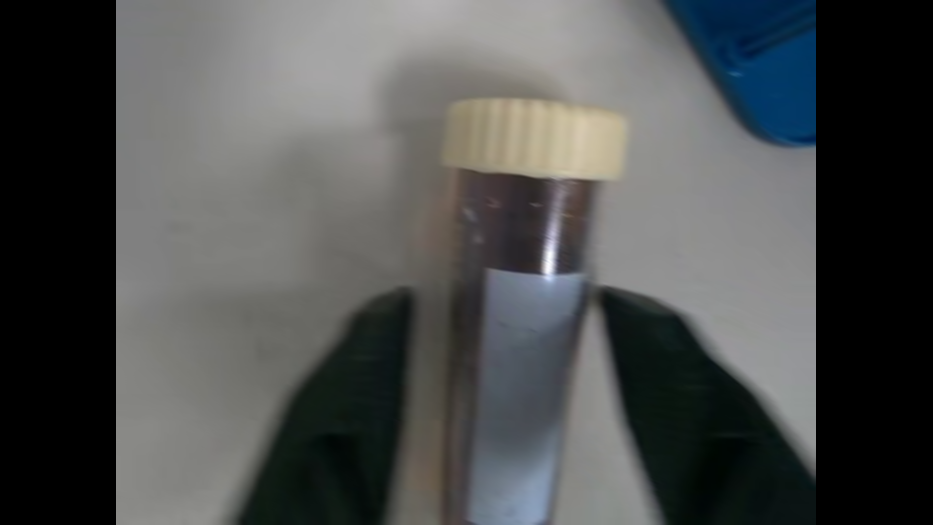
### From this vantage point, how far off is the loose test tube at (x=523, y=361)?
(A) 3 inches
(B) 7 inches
A

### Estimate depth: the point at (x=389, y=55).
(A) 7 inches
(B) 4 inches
B

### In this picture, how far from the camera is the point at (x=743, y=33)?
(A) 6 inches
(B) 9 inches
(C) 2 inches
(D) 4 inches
D

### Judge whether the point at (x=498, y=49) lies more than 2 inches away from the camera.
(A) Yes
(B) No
A

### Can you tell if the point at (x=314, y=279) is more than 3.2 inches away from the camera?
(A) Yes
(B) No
A

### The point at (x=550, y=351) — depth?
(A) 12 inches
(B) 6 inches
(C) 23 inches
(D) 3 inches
D

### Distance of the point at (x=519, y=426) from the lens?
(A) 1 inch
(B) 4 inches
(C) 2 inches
B

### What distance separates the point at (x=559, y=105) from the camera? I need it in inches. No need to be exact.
3 inches

